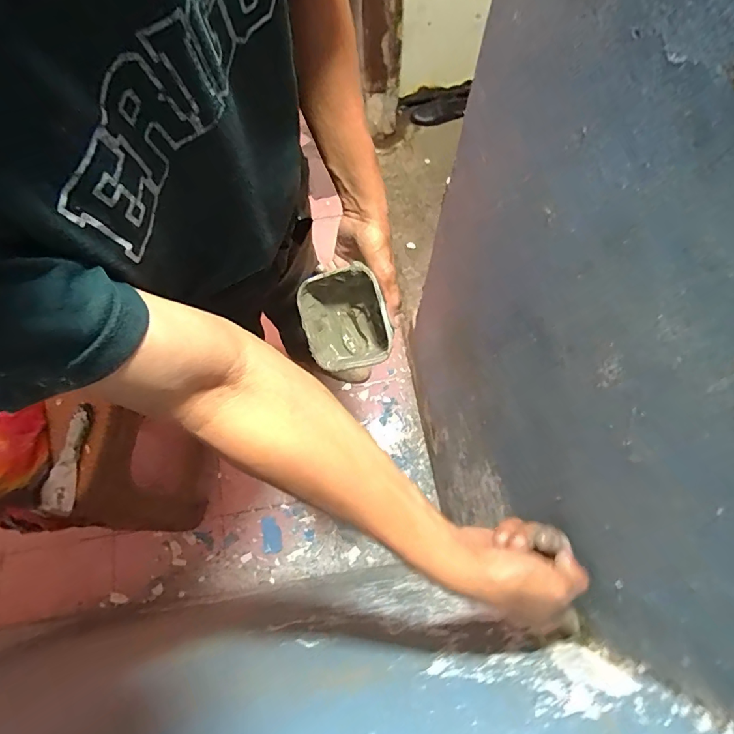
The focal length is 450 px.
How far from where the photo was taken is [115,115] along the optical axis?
236 mm

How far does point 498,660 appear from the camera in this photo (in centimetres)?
40.0

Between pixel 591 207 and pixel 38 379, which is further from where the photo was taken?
pixel 591 207

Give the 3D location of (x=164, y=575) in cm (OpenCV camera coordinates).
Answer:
(-53.3, 54.9, 118.5)

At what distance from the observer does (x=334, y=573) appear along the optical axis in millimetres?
1153

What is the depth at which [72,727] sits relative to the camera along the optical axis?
40.35 inches

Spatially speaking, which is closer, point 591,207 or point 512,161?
point 591,207

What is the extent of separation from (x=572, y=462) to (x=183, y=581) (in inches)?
44.65

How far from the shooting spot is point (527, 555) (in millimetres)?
361

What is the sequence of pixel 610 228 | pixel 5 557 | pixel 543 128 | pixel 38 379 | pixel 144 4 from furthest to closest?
pixel 5 557, pixel 543 128, pixel 610 228, pixel 38 379, pixel 144 4

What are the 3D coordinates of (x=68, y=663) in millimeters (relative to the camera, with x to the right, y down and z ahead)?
(-714, 709, 1075)

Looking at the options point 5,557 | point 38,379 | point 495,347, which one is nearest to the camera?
point 38,379

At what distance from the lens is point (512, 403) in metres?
0.52

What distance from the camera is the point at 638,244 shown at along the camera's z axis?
25.6 cm

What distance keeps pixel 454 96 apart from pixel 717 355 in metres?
1.59

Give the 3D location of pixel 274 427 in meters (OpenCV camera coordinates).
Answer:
(-0.068, 0.044, 0.332)

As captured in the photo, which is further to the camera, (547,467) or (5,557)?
(5,557)

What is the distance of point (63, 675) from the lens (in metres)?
1.06

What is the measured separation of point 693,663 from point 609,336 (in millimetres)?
201

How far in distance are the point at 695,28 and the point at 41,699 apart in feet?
4.88

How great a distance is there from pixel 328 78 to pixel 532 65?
19.4 centimetres

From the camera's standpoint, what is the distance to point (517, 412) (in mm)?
502

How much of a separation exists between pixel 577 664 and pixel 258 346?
0.36 meters
